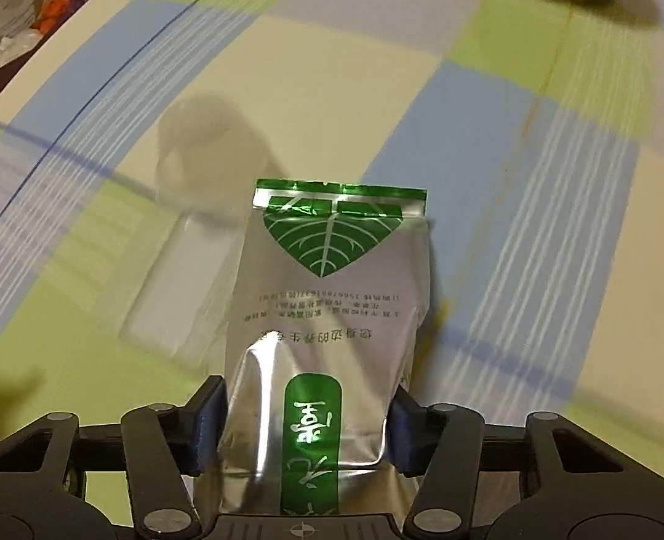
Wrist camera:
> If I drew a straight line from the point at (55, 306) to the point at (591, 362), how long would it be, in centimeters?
28.7 centimetres
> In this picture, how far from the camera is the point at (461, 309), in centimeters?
21.2 centimetres
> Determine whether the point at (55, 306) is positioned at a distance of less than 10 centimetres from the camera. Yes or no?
no
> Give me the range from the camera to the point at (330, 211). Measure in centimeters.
16.6 centimetres
